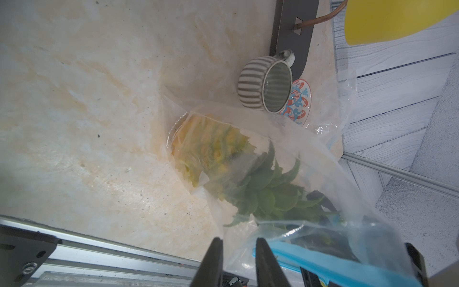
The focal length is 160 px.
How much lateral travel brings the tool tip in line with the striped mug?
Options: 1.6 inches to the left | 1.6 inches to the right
1.6 inches to the right

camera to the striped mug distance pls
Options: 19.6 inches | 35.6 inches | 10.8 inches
10.8 inches

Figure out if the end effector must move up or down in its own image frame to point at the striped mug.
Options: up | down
up

